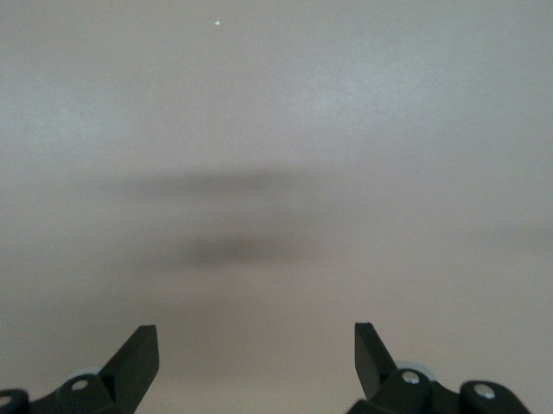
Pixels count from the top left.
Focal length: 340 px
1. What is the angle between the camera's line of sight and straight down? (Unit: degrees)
12 deg
